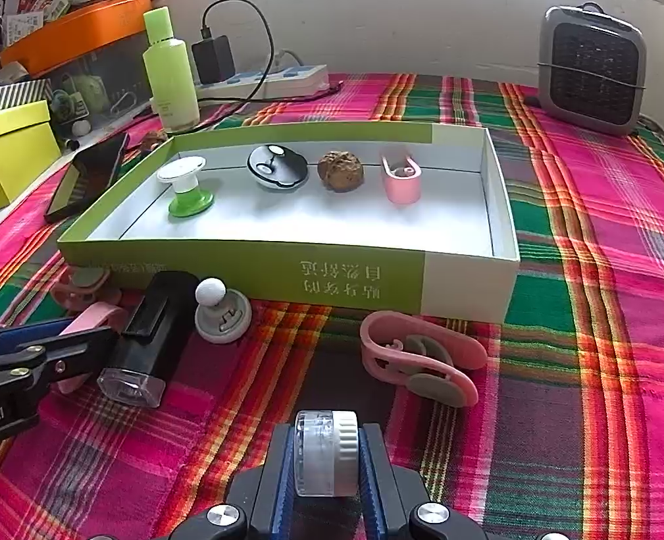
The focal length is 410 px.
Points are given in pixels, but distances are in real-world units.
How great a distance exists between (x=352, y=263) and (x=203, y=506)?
108mm

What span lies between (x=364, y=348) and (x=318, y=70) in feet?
1.431

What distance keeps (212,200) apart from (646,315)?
0.897ft

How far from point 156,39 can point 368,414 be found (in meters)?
0.438

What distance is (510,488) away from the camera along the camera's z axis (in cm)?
11.1

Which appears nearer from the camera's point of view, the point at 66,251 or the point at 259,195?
the point at 66,251

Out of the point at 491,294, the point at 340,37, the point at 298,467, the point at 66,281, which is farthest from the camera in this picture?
the point at 340,37

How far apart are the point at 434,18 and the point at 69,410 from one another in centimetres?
65.3

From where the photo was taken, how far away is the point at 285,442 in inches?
4.02

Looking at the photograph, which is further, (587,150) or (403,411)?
(587,150)

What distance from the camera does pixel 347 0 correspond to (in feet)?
1.784

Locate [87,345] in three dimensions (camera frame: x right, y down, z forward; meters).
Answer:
(-0.101, 0.028, 0.144)

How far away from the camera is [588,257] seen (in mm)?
192

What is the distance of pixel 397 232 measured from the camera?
0.221 metres

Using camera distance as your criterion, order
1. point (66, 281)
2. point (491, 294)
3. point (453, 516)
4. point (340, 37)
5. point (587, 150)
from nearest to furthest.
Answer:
point (453, 516) → point (491, 294) → point (66, 281) → point (587, 150) → point (340, 37)

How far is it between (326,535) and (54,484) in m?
0.117

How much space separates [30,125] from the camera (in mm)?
425

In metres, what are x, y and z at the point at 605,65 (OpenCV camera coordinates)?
(0.272, -0.221, 0.304)

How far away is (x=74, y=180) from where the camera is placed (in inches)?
13.86

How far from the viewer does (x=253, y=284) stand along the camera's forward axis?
18.4 centimetres

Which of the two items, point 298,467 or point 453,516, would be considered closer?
point 453,516

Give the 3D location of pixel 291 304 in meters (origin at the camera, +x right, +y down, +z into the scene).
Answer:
(-0.019, 0.016, 0.188)

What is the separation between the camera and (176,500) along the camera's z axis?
0.118 meters
